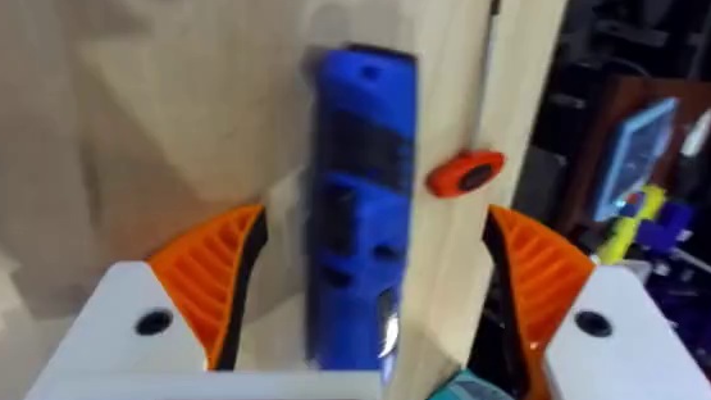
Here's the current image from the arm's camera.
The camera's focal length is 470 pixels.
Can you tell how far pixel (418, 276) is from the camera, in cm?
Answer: Around 32.8 cm.
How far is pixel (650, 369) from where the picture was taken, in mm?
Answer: Roughly 111 mm.
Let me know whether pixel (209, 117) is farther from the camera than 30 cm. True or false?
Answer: False.
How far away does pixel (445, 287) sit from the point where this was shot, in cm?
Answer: The depth is 37.2 cm.
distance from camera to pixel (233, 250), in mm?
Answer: Approximately 165 mm.
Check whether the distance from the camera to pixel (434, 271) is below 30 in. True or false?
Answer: True.
